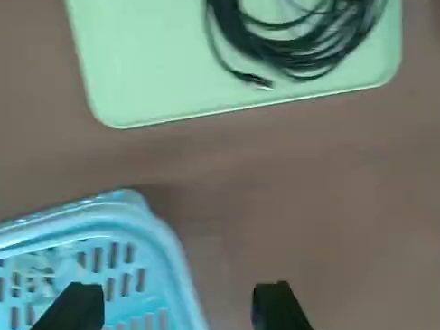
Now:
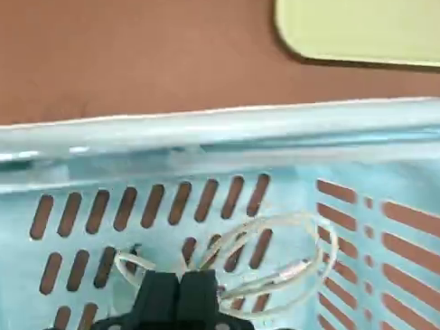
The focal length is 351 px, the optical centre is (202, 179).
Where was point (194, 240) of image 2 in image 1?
[84, 253]
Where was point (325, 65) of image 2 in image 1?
[139, 127]
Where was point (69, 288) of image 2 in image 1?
[13, 296]
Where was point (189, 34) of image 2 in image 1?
[43, 129]
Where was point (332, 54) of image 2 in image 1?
[141, 120]
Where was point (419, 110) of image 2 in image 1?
[69, 222]
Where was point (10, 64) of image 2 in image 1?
out of view
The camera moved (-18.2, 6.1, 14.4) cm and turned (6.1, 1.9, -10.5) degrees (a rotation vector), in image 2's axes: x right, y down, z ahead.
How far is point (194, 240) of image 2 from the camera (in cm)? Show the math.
Match in image 1: (84, 253)
Lens distortion: small
Without the rotation = (84, 253) rotated by (-6.1, -1.9, 10.5) degrees = (52, 269)
Parallax in x = 52 - 194 = -142 px
Pixels from centre = 52 - 202 = -150 px
Depth = (focal length × move right - pixels from centre × move ahead) / parallax = (351 × (-18.2) - (-150) × 14.4) / (-142) = (-6388.2 - (-2160)) / (-142) = -4228.2 / (-142) = 29.8 cm
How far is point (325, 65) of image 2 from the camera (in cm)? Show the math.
Match in image 1: (139, 127)
Lens distortion: small
Without the rotation = (139, 127) rotated by (-6.1, -1.9, 10.5) degrees = (135, 153)
Parallax in x = 135 - 325 = -190 px
Pixels from centre = 135 - 202 = -67 px
Depth = (focal length × move right - pixels from centre × move ahead) / parallax = (351 × (-18.2) - (-67) × 14.4) / (-190) = (-6388.2 - (-964.8)) / (-190) = -5423.4 / (-190) = 28.5 cm
